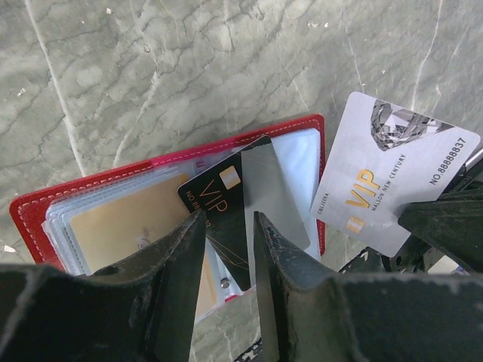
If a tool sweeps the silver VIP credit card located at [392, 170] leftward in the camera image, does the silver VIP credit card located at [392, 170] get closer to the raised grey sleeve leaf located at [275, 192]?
yes
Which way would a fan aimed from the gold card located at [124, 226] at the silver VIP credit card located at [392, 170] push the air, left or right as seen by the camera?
right
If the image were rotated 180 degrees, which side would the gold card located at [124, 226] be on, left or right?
right
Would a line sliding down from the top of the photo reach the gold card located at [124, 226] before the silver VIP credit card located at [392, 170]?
no
